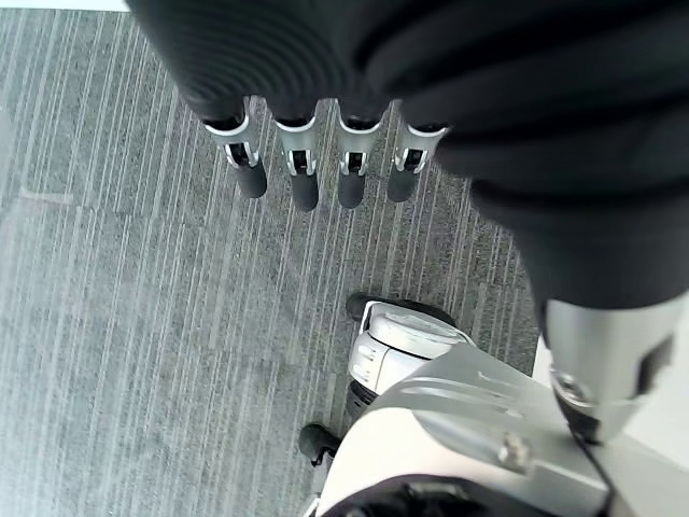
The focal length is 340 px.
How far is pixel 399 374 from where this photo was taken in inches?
10.13

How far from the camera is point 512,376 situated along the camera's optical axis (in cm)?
14.1

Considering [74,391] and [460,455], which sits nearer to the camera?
[460,455]

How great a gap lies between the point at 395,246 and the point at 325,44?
538 mm

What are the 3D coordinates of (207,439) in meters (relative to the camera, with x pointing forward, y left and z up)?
(0.628, 0.270, -0.302)

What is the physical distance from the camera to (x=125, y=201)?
640 mm

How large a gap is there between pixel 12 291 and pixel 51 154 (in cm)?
27.8

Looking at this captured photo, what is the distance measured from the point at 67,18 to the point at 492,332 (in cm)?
100.2

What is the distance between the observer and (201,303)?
629 millimetres

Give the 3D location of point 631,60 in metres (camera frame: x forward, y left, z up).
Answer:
(0.043, -0.036, 0.028)

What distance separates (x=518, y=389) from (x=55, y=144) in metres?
0.88

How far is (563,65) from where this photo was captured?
1.82 inches

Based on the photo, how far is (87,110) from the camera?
645mm

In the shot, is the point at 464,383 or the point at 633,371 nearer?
the point at 633,371

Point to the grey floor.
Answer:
(130,345)

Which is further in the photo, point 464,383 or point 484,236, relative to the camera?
point 484,236

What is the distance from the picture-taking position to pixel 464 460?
0.09 metres

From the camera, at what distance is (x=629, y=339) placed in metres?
0.07
